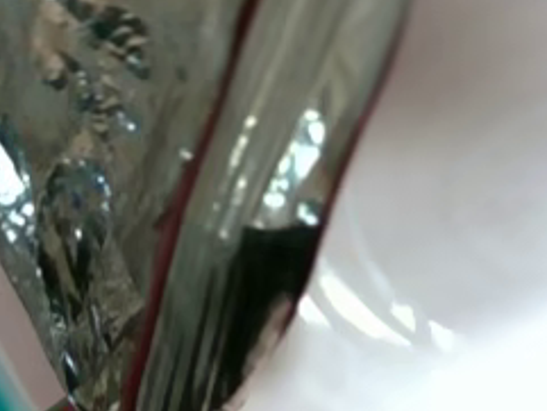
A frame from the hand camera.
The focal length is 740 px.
How far does the wrapper at (153,130) lie from the point of view of this shot?
Answer:
9.0 cm
Camera-to-pixel (182,60) range?
Answer:
9.2 cm
For this photo, is pixel (380,359) or pixel (139,214) closer to the camera?
Answer:
Pixel (139,214)
